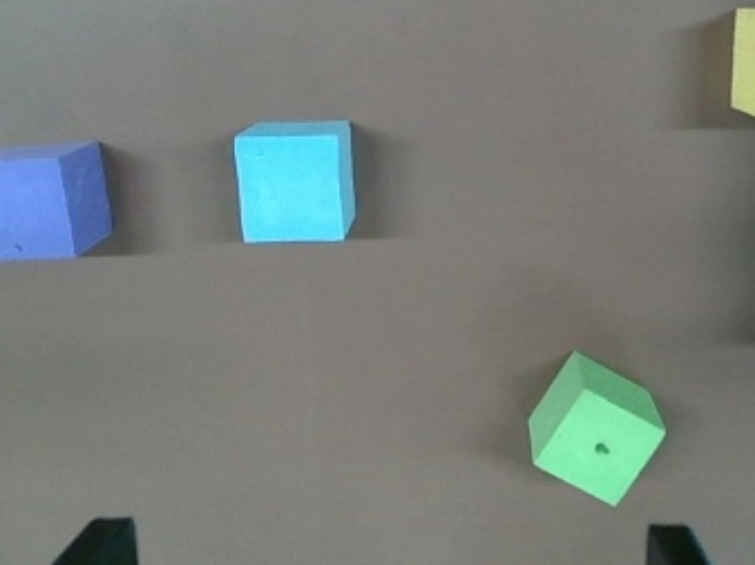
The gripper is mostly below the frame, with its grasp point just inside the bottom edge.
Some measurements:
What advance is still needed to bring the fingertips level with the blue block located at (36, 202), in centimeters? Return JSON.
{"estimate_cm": 34.4}
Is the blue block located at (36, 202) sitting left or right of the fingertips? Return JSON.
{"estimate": "left"}
